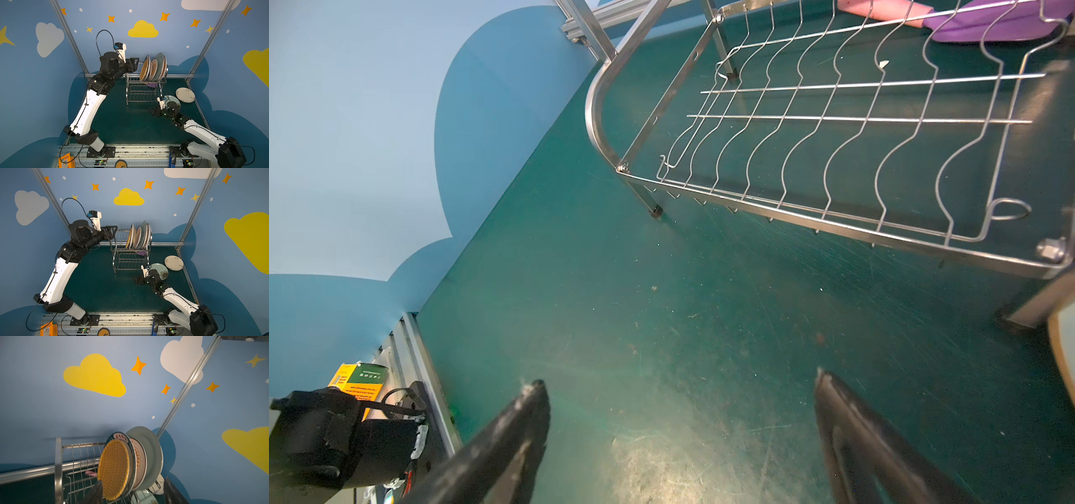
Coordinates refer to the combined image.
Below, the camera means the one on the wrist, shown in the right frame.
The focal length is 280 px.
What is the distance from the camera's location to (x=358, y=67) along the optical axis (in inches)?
18.24

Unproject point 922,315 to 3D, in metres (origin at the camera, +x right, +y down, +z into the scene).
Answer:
(0.169, 0.055, 0.193)

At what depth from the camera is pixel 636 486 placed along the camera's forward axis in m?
0.230

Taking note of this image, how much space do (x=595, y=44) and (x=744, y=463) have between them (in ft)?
1.124

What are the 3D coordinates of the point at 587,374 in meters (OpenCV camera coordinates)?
(-0.094, 0.143, 0.303)

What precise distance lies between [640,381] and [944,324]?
0.239 metres

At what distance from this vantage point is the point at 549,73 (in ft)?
2.226

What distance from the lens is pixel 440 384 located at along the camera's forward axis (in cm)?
42.1

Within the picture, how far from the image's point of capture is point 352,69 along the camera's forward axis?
460 millimetres

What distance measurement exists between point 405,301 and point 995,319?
0.853 meters

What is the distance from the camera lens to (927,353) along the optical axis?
0.184m

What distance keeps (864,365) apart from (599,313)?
0.260 metres

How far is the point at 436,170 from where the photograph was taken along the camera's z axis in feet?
1.847

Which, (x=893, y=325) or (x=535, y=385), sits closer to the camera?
(x=893, y=325)

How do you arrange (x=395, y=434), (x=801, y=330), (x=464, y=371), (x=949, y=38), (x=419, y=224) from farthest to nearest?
(x=419, y=224)
(x=464, y=371)
(x=395, y=434)
(x=949, y=38)
(x=801, y=330)

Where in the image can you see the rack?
[791,213]

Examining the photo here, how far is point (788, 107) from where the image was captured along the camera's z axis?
1.095 feet

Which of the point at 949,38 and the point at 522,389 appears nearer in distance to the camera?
the point at 949,38
